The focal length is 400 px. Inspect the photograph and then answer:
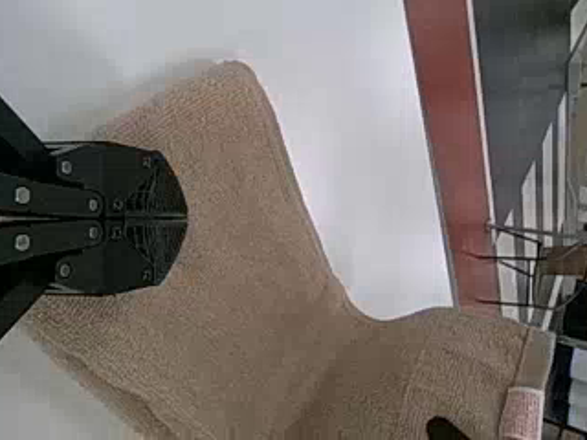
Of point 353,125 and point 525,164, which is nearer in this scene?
point 353,125

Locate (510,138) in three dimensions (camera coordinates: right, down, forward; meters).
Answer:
(2.091, -0.785, 3.670)

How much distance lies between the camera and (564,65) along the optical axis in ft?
17.424

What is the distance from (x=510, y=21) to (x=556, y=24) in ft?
6.851

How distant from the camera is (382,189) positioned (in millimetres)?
400

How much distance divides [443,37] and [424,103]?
1.499 ft

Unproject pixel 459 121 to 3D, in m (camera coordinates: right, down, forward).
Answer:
(1.146, -0.677, 2.661)

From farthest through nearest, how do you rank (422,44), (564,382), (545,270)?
(564,382), (545,270), (422,44)

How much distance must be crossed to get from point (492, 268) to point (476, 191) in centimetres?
102.0

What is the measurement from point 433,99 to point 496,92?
1.277m

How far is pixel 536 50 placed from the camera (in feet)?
13.321

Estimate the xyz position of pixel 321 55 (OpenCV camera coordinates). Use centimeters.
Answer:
(2.3, -13.0, 31.2)

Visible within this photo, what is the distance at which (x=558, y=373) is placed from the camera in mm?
7225

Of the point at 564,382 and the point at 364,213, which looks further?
the point at 564,382

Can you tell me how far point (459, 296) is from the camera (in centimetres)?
305.3

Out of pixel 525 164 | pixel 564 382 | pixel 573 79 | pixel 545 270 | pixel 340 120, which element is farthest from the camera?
pixel 564 382

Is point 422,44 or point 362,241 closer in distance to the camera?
point 362,241

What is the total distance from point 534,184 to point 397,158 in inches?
197.04

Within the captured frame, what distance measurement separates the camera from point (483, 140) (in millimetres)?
3072

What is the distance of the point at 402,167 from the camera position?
0.423 meters

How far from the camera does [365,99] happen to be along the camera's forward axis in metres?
0.361

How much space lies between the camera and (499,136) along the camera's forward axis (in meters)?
3.399

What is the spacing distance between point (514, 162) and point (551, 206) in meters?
2.169
